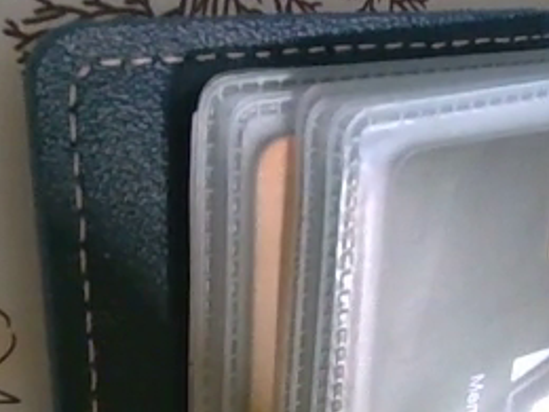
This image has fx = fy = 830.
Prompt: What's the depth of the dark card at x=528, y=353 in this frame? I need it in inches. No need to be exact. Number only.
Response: 4

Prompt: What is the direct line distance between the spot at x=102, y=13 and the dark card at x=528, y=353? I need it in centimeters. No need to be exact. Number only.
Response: 6

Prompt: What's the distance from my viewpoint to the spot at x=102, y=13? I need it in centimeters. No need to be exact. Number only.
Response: 7

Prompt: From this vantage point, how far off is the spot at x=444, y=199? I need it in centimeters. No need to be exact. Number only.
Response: 8

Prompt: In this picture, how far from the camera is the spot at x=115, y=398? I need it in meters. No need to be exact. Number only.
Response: 0.08

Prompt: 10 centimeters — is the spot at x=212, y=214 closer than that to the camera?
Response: Yes.

